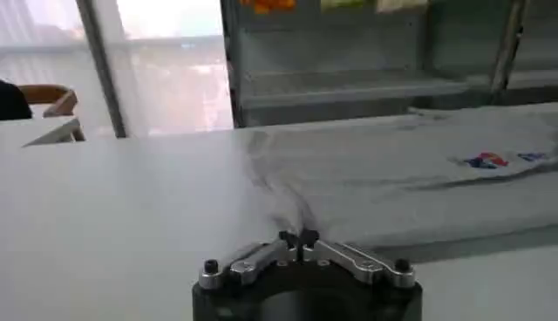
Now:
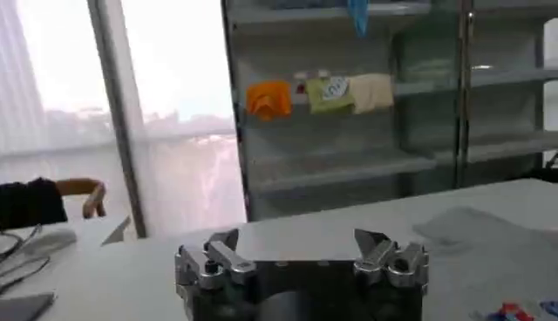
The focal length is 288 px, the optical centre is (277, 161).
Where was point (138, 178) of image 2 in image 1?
[117, 89]
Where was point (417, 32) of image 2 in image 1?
out of view
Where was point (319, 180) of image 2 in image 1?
[324, 97]
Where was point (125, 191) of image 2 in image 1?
[104, 103]
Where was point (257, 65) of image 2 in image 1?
out of view
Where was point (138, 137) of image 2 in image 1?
[114, 37]
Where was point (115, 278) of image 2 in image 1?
[13, 187]
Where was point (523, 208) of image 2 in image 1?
out of view
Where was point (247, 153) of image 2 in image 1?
[241, 64]
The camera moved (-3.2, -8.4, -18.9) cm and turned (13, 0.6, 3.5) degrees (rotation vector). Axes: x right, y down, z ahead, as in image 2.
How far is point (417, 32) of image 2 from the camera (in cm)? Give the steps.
In image 1: out of view, so can't triangulate
Estimated depth ≈ 141.5 cm
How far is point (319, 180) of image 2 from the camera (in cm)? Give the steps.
In image 1: (324, 97)
Lens distortion: small
Corrected for the turn = (324, 97) rotated by (-13, -0.6, -3.5) degrees = (318, 161)
Disparity in y = 161 − 180 = -19 px
Pixels from centre = 161 − 161 = 0 px
Depth = (focal length × move down − pixels from centre × move ahead) / disparity = (288 × (-8.4) − 0 × (-18.9)) / (-19) = (-2419.2 − 0) / (-19) = -2419.2 / (-19) = 127.3 cm
